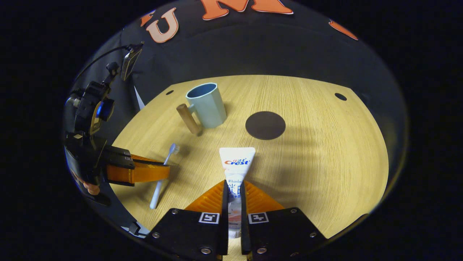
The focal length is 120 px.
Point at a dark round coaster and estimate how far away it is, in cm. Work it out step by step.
Pixel: (266, 125)
Opposite edges: (245, 125), (285, 125)
Size in the image = 285 - 245 = 40 px
Real size ≈ 9.6 cm
Distance = focal length * real size / size in the image = 120 * 9.6 / 40 = 28.8 cm
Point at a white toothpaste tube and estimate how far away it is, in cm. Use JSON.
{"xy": [238, 167], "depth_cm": 14.2}
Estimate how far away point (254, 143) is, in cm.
23.7
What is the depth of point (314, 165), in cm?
17.5
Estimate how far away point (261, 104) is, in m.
0.327
